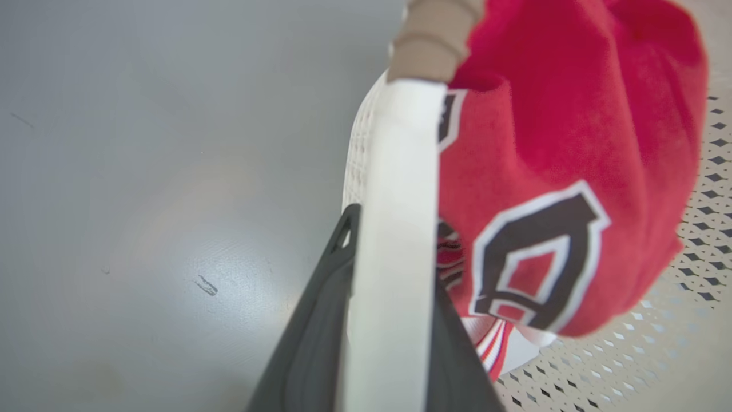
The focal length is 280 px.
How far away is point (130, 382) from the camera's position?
0.580 ft

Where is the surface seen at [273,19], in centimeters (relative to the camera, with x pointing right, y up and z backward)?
(-5.5, 10.7, -16.6)

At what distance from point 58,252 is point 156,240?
5.5 cm

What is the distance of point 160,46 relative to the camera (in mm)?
152

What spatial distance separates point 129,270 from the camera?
0.17 m

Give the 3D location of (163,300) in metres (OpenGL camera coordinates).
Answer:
(-0.131, -0.068, -0.179)

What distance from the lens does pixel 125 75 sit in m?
0.15

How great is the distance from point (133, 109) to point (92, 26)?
4.6cm

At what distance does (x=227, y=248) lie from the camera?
187 millimetres

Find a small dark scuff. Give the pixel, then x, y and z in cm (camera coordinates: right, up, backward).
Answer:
(206, 285), at (-10.6, -6.0, -18.7)

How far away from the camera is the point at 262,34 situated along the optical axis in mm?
166

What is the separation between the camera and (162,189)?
170 millimetres

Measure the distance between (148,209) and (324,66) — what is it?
0.14 m

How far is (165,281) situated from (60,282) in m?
0.06

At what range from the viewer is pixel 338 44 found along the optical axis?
7.07 inches
